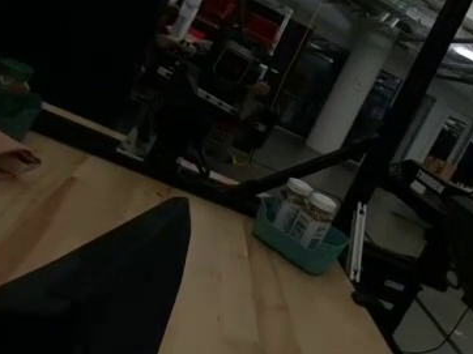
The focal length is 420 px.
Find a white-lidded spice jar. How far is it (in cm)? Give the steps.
Pixel: (298, 191)
Endpoints: (277, 226), (302, 180)
Size in pixels = sqrt((302 - 277)**2 + (226 - 180)**2) = 52 px
Physical size ~ 8.7 cm
Distance = focal length * physical size / size in pixels = 420 * 8.7 / 52 = 70.3 cm
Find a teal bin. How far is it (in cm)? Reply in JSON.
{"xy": [312, 259], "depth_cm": 66.8}
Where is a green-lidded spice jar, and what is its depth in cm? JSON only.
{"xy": [5, 90], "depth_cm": 60.2}
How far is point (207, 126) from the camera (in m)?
0.75
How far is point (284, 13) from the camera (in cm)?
470.3
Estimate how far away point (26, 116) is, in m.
0.62
